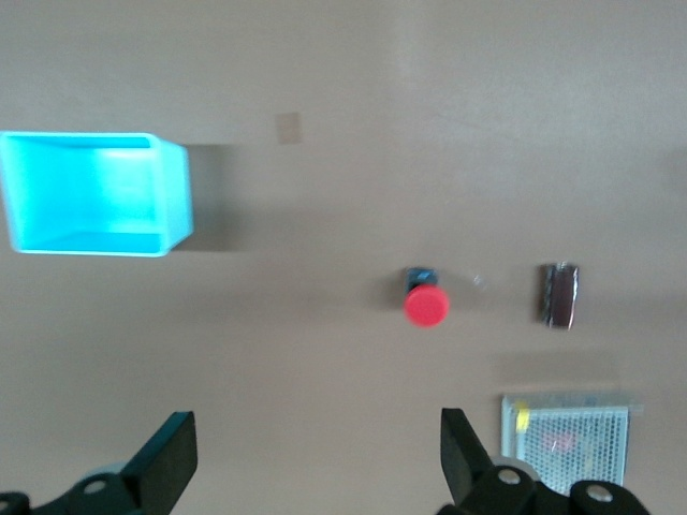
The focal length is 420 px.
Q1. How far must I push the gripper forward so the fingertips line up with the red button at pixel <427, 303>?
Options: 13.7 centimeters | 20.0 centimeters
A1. 20.0 centimeters

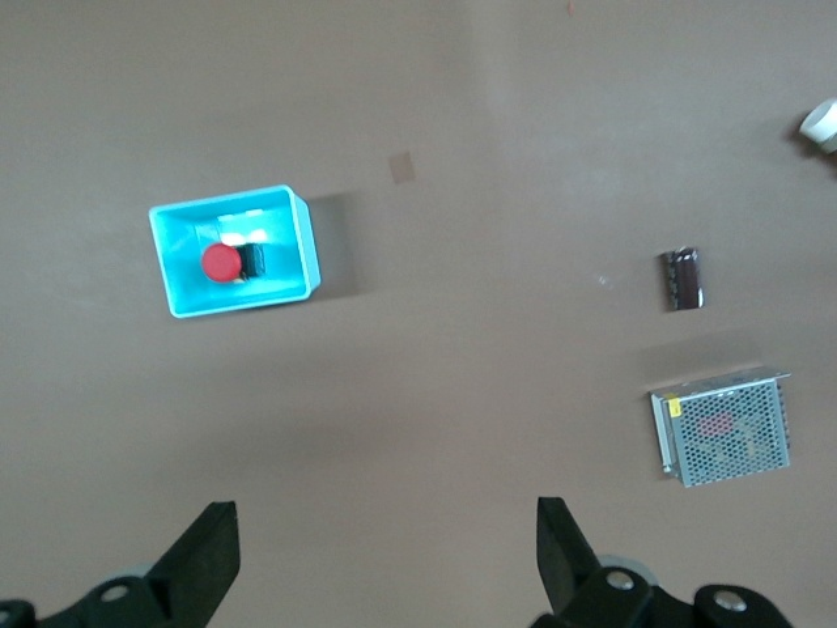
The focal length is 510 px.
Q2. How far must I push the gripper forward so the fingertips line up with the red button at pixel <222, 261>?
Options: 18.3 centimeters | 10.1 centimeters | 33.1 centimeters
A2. 33.1 centimeters

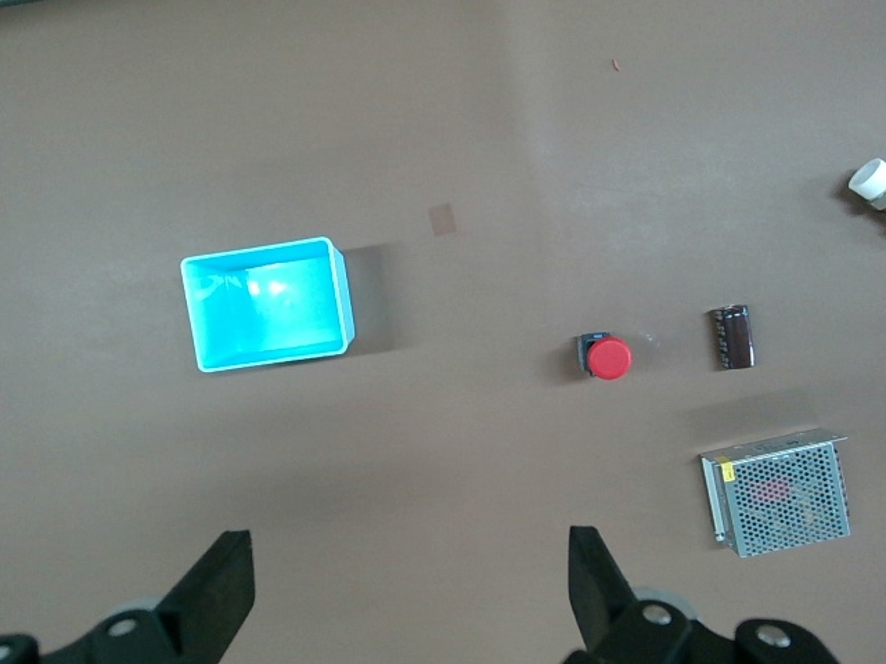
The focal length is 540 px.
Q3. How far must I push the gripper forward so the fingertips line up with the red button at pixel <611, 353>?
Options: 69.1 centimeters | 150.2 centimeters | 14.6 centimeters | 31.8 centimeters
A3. 31.8 centimeters

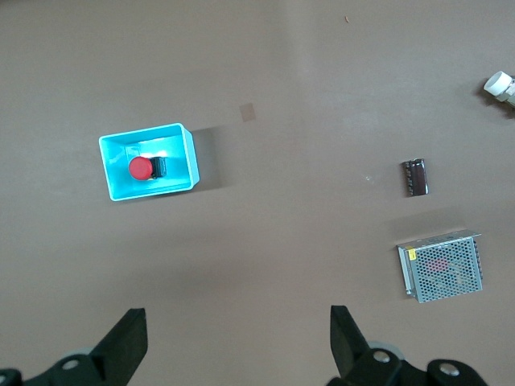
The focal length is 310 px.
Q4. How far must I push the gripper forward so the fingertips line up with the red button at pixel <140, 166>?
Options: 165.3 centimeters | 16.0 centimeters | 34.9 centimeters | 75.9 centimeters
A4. 34.9 centimeters

